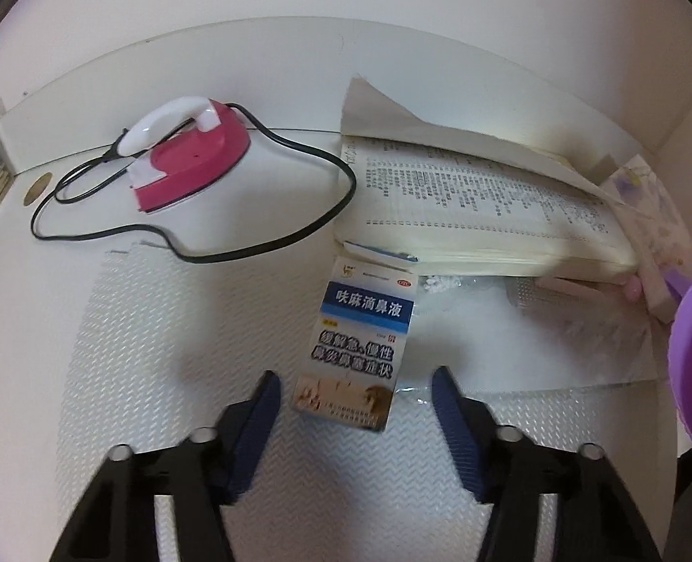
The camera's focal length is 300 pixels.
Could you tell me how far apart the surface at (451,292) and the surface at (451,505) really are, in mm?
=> 113
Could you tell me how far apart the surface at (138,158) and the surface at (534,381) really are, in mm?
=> 292
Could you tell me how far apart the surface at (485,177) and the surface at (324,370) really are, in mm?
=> 148
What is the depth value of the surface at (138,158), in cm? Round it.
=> 16
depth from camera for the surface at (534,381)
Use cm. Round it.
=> 14
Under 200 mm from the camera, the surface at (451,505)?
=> yes
